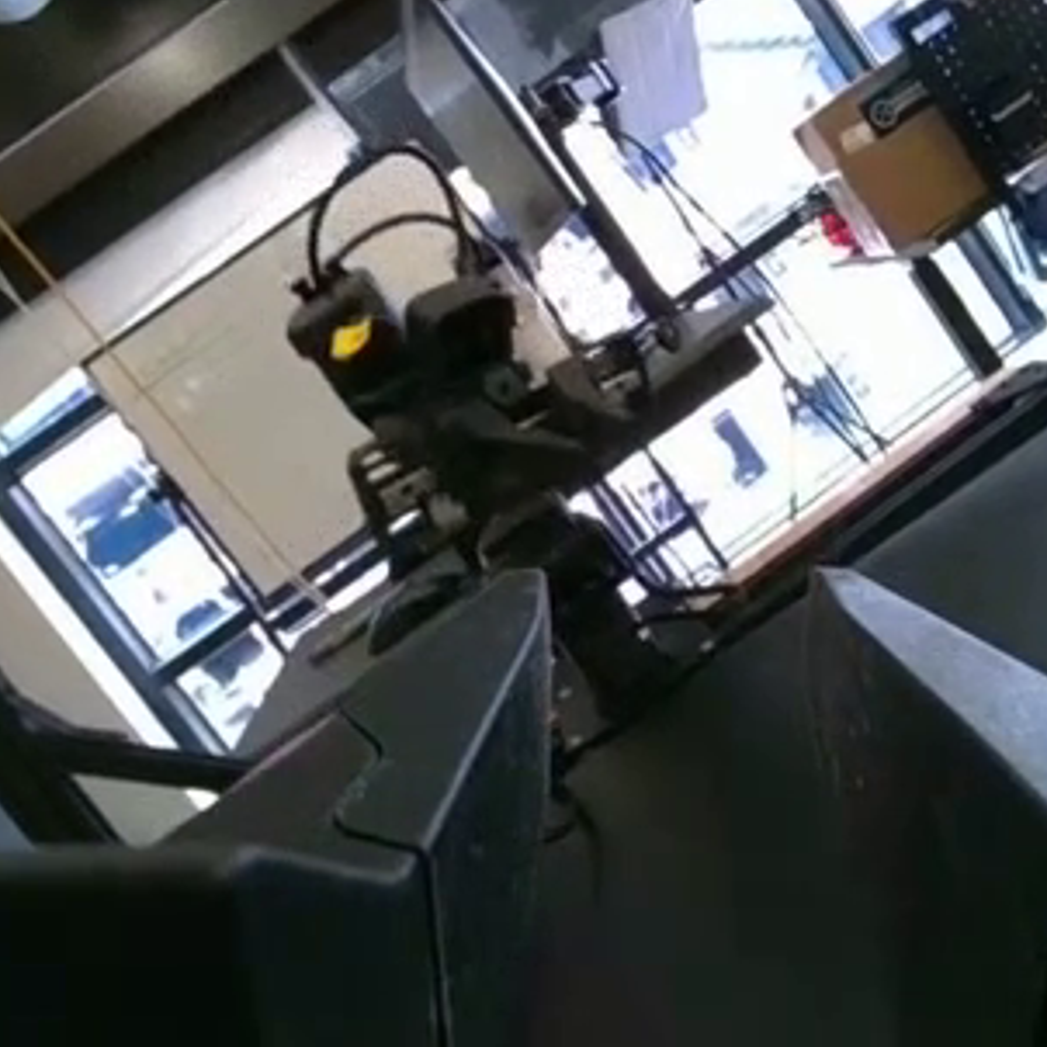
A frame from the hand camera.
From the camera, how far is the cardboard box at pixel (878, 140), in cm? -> 238.3
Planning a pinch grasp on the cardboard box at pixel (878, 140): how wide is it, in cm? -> 27.5
